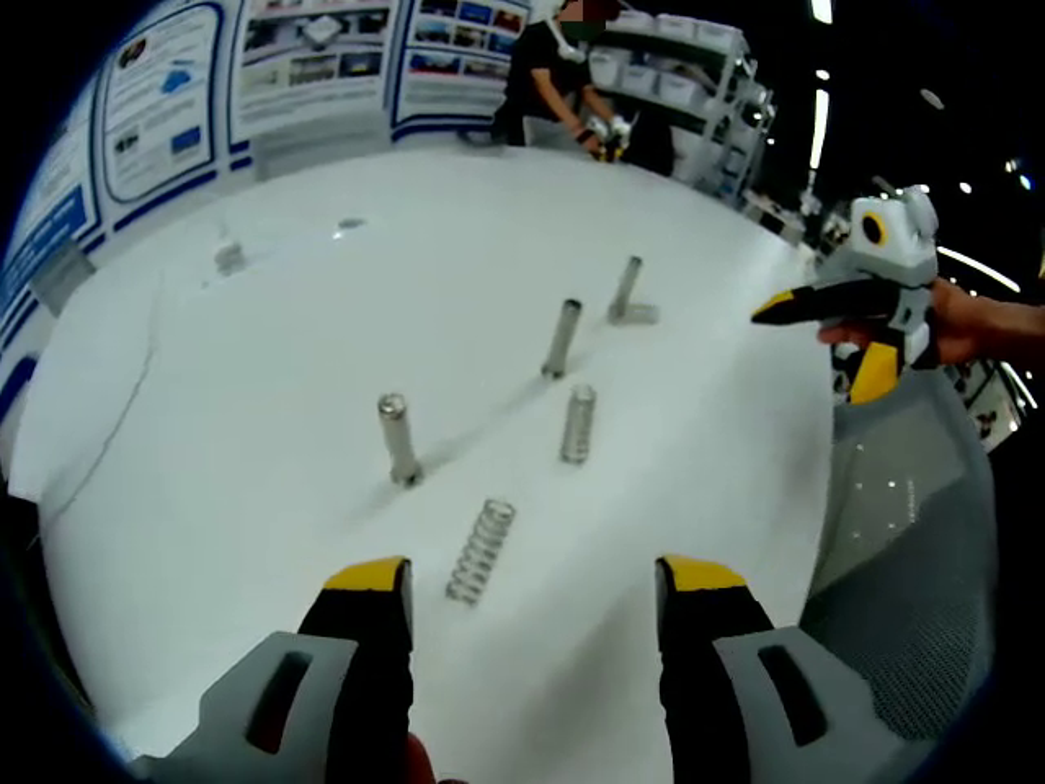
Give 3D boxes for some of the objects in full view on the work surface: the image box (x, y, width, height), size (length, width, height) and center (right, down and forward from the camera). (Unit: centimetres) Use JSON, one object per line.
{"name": "metal bolt", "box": [377, 394, 46, 93], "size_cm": [1.4, 1.1, 5.8], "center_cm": [-5.5, 2.5, 15.0]}

